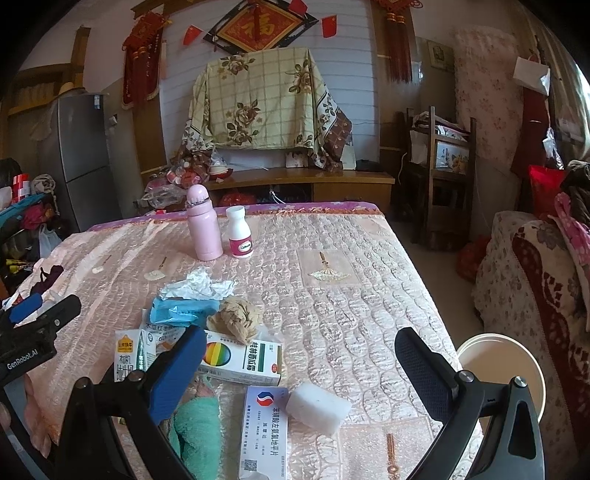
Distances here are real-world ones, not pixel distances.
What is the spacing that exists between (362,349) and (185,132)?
5.568ft

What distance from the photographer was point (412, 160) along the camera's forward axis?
134.2cm

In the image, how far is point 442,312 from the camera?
0.865 m

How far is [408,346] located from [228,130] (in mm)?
1723

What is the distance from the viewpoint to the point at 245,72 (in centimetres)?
113.8

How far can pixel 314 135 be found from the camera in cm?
133.9

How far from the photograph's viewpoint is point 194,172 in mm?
1395

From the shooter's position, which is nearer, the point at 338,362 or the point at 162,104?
the point at 338,362

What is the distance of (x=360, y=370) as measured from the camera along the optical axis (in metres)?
0.248

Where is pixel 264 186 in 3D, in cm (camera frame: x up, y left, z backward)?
(51.0, 24.0, -150.6)

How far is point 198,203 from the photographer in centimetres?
42.0

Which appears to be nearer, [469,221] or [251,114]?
[469,221]

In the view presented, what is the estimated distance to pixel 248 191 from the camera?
153.4 centimetres

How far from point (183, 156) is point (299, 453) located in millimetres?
1759

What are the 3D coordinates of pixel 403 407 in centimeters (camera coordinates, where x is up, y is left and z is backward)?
(-16.6, -11.8, -19.6)

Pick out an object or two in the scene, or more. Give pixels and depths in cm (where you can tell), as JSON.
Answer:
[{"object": "white bin", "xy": [501, 369]}, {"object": "flat pill box", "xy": [264, 432], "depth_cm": 17.3}, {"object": "green cloth", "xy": [198, 428], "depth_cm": 15.4}, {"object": "white foam block", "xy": [319, 406], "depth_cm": 17.8}, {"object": "brown ball", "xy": [235, 317], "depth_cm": 24.1}, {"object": "rainbow medicine box", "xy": [239, 360], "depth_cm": 22.8}]

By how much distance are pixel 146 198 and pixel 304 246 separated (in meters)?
1.454

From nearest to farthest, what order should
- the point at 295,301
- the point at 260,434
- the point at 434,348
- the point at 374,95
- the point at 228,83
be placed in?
the point at 260,434 → the point at 434,348 → the point at 295,301 → the point at 228,83 → the point at 374,95
